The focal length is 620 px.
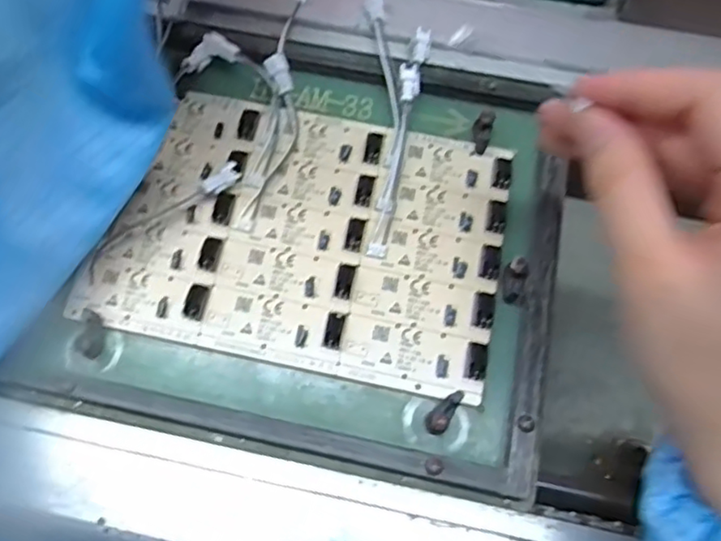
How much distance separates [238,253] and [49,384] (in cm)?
10.1

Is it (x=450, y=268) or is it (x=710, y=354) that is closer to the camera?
(x=710, y=354)

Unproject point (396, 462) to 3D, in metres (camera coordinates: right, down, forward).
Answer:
(0.015, 0.080, 0.261)

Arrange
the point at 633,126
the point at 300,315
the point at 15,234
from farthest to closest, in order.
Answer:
the point at 300,315
the point at 15,234
the point at 633,126

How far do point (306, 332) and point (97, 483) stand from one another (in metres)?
0.108

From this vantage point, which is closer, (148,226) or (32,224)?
(32,224)

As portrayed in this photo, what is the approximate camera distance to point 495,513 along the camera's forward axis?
0.849 feet

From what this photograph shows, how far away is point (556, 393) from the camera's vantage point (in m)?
0.383

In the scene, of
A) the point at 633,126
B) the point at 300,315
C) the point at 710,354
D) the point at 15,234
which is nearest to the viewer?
the point at 710,354

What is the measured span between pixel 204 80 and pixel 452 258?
15.8 cm

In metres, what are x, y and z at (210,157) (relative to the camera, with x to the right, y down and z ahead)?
(-0.076, -0.057, 0.309)

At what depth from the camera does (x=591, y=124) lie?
216 millimetres

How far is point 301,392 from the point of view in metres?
0.276

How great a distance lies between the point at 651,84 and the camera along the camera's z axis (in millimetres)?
197

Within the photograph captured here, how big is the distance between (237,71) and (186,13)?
4.2 centimetres

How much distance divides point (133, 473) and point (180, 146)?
0.159m

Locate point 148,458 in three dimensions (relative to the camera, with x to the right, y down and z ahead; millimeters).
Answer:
(-89, 78, 253)

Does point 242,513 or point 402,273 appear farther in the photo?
point 402,273

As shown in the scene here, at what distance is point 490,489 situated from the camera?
26.0 centimetres

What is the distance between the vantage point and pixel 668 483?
226 mm

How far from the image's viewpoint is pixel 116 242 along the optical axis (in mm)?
292

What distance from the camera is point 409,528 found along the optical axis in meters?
0.252

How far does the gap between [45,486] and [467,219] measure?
22.2 cm
